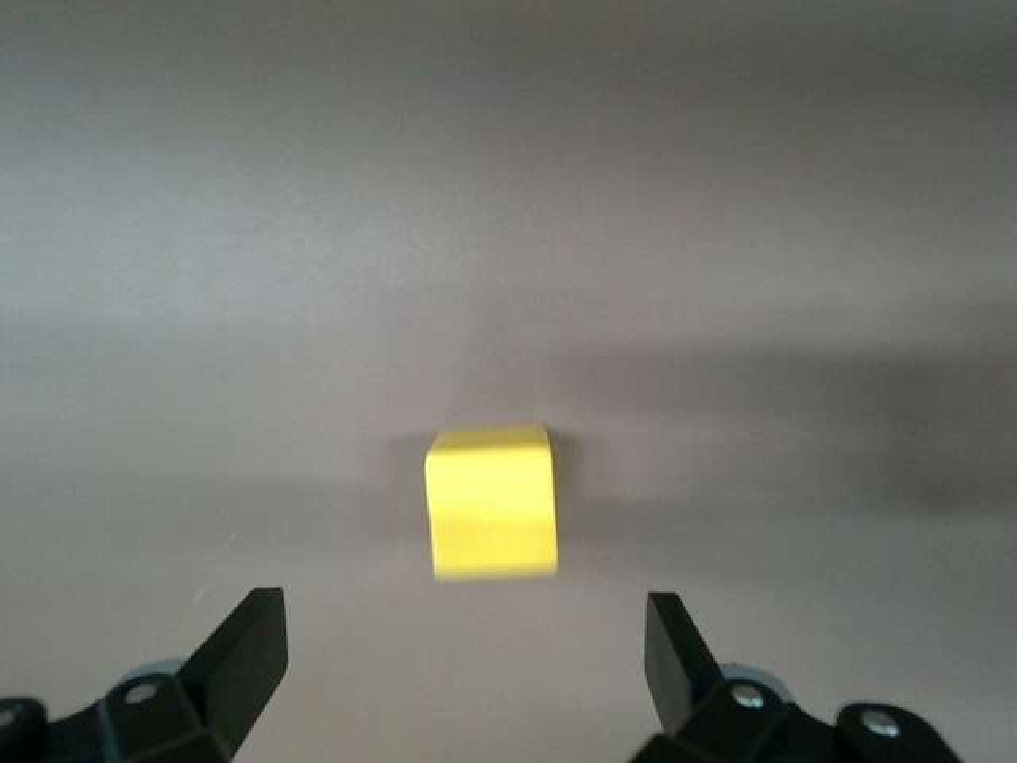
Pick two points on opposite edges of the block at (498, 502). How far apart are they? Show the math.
Real span ≈ 4.9 cm
Edge pixels: (427, 507), (556, 499)
Span in pixels = √((556 - 427)² + (507 - 499)²) = 129 px
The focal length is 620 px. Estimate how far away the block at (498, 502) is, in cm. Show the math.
Distance = focal length · real span / span in pixels = 620 · 4.9 / 129 = 23.6 cm
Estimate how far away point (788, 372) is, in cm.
27.7
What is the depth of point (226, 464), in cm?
29.1
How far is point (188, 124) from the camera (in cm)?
27.0
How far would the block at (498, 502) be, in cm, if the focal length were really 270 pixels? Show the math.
Distance = focal length · real span / span in pixels = 270 · 4.9 / 129 = 10.3 cm
